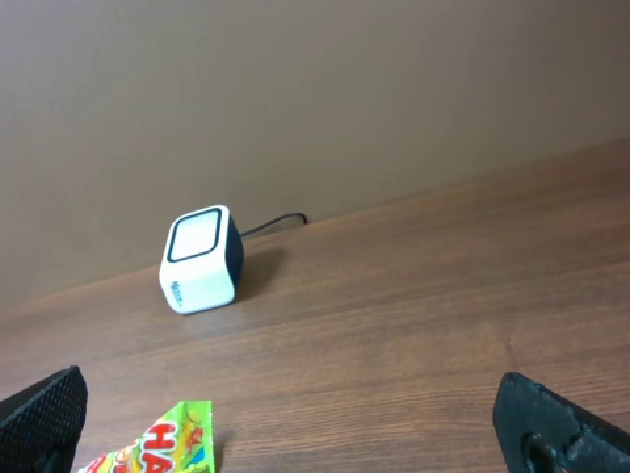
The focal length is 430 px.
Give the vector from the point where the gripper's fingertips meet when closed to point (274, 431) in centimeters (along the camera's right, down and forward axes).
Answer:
(-2.5, 11.4, 22.9)

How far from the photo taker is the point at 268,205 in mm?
640

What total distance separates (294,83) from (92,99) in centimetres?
28.6

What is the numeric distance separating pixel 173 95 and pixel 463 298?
44.8 cm

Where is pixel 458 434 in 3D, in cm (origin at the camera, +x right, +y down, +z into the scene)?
(9.2, 12.7, 27.8)

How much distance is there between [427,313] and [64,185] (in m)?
0.572

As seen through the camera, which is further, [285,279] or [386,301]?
[285,279]

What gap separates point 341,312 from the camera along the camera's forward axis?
0.430 m

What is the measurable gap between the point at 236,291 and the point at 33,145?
392 millimetres

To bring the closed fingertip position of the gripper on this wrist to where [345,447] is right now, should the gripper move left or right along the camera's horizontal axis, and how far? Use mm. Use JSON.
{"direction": "right", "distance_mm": 27}

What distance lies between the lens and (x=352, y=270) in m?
0.494

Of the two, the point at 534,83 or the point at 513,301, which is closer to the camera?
the point at 513,301

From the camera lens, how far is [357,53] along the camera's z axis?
0.534 meters

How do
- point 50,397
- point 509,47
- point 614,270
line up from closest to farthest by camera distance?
point 50,397 < point 614,270 < point 509,47

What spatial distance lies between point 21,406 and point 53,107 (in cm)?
64.3

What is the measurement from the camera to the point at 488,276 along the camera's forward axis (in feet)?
1.336

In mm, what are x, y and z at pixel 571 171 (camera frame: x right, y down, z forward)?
(309, -79, 530)

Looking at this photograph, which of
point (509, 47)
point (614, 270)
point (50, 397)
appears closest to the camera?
point (50, 397)

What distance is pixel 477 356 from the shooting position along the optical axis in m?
0.328

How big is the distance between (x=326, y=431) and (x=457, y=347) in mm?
121

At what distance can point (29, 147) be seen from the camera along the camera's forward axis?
0.615 m

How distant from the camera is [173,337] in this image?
0.486 meters

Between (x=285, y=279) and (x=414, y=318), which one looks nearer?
(x=414, y=318)

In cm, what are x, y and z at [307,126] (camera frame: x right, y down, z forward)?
(-1.1, -15.0, 58.2)

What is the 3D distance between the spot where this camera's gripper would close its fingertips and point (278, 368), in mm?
304

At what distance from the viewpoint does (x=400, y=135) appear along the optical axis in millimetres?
582

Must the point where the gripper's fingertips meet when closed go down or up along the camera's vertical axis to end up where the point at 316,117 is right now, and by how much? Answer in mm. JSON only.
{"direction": "up", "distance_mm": 195}
